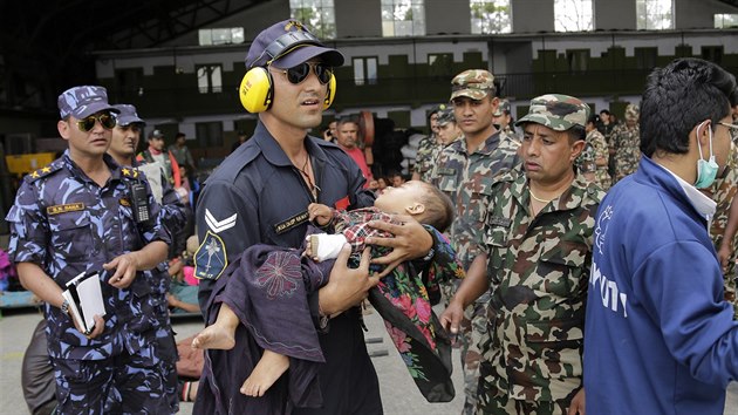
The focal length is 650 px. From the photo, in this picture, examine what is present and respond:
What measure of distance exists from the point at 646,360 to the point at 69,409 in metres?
2.93

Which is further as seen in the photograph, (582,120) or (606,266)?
(582,120)

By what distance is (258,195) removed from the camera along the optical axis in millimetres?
2215

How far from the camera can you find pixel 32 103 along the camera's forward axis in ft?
79.2

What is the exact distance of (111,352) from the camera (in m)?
3.55

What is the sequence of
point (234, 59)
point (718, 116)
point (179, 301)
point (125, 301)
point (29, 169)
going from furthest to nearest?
point (234, 59) → point (29, 169) → point (179, 301) → point (125, 301) → point (718, 116)

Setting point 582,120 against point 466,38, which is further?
point 466,38

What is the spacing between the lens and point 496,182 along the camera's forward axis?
330cm

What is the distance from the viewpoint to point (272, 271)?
2031mm

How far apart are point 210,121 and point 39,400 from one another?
88.2 feet

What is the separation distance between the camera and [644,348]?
6.64 ft

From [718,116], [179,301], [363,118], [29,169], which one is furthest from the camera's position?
[29,169]

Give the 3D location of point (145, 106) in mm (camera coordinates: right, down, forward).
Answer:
(-10089, -4581, 29562)

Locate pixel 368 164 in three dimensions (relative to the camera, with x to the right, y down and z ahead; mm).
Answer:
(-9, -664, 10148)

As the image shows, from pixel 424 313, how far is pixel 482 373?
1.07 m

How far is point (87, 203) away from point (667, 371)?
299cm

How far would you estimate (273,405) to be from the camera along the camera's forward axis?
2156mm

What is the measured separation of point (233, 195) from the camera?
213 cm

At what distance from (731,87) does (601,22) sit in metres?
34.0

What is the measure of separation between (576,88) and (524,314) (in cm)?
3012

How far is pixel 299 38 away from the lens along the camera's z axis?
228 cm

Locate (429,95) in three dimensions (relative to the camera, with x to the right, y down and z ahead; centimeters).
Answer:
(281, -521, 3044)
